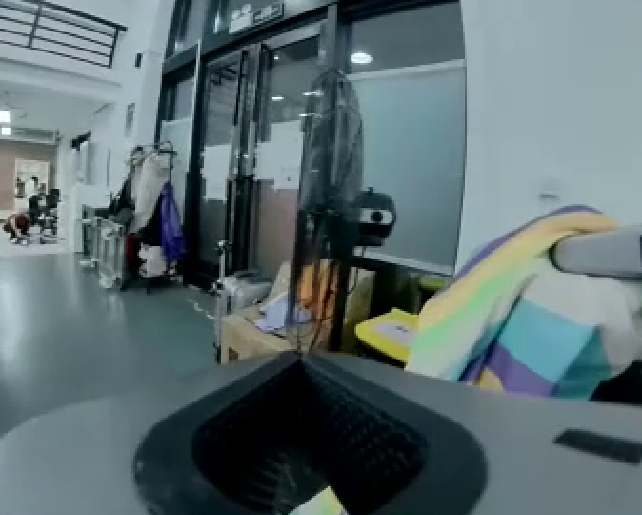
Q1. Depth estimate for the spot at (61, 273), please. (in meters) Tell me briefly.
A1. Approximately 2.71 m.

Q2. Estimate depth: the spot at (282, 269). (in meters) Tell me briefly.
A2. I'd say 1.68 m.

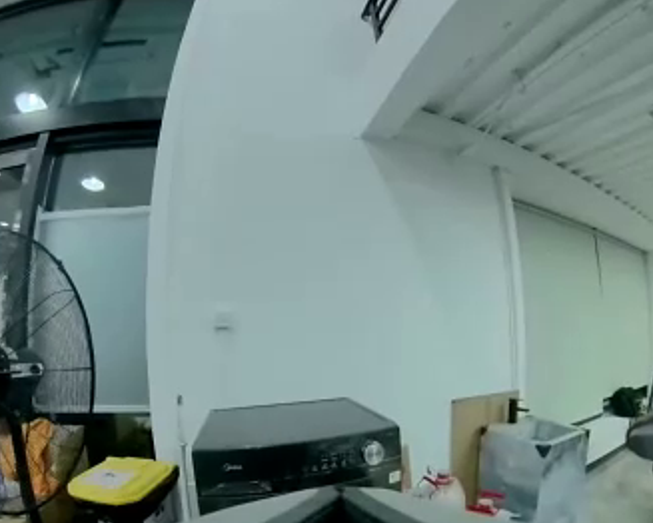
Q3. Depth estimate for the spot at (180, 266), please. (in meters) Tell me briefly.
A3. Approximately 1.43 m.

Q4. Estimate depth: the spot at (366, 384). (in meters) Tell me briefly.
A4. I'd say 1.52 m.

